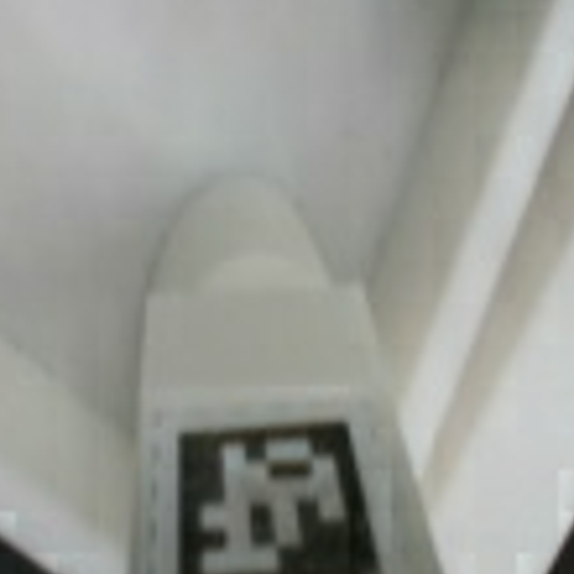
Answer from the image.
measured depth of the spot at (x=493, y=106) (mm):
133
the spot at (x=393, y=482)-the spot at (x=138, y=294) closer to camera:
spot at (x=393, y=482)
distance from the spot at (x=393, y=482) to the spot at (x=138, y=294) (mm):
72
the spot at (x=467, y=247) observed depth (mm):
131
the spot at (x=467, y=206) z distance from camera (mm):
132
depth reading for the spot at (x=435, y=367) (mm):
133
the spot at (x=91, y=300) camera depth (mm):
143
